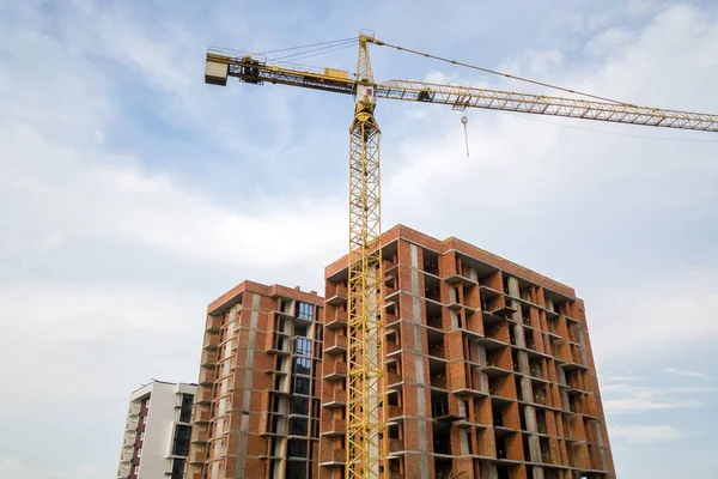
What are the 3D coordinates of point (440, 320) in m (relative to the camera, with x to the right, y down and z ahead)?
(7.73, 7.61, 57.56)

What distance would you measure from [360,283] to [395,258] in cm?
440

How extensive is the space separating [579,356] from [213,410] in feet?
142

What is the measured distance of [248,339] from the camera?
72.8 metres

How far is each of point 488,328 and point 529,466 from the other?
43.4 ft

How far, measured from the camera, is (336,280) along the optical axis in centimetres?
6375

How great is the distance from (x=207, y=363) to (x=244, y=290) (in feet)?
37.4

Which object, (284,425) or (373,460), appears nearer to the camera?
(373,460)

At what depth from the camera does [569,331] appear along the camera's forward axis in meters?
70.7

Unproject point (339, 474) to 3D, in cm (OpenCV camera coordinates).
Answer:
(-179, 2135, 5544)

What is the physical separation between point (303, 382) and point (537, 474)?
3066 centimetres

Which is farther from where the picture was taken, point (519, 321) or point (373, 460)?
point (519, 321)

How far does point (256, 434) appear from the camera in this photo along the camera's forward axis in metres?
69.1

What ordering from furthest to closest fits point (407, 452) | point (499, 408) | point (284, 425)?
1. point (284, 425)
2. point (499, 408)
3. point (407, 452)

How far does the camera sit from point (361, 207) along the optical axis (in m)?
56.2

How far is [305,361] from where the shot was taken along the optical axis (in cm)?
7600

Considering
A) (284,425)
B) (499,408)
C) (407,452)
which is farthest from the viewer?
(284,425)

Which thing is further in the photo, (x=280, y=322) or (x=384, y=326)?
(x=280, y=322)

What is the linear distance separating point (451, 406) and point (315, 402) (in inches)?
1065

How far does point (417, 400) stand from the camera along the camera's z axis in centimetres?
4953

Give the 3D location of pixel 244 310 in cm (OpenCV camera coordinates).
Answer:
(-1379, 859, 7369)

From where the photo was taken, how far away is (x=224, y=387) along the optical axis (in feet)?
238

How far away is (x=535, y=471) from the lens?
5453 cm
